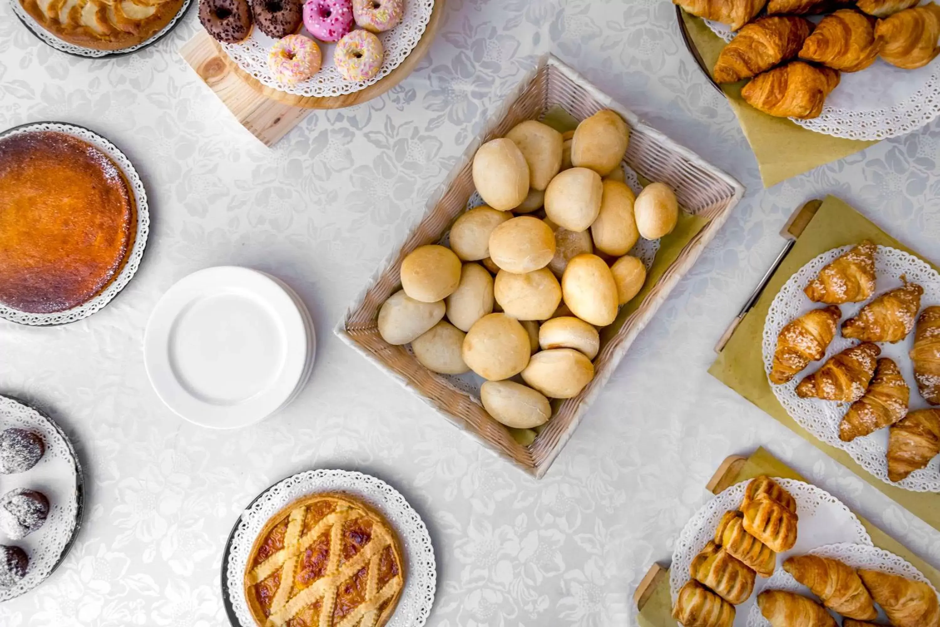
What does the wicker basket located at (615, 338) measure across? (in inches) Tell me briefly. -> To fit around the wicker basket located at (615, 338), the fingers should spread 10.9 inches.
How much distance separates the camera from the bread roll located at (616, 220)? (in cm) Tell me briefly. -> From the lens, the bread roll located at (616, 220) is about 95.8 centimetres away.
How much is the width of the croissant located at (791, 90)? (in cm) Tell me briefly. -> The span of the croissant located at (791, 90) from edge to edge is 5.7 centimetres.
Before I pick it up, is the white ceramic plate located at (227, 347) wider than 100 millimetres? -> Yes.
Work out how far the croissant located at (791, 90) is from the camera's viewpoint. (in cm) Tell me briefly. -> The camera sees the croissant located at (791, 90) at a depth of 90.4 centimetres.
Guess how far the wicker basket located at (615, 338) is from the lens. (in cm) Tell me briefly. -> The camera is separated from the wicker basket located at (615, 338) by 97.0 centimetres.
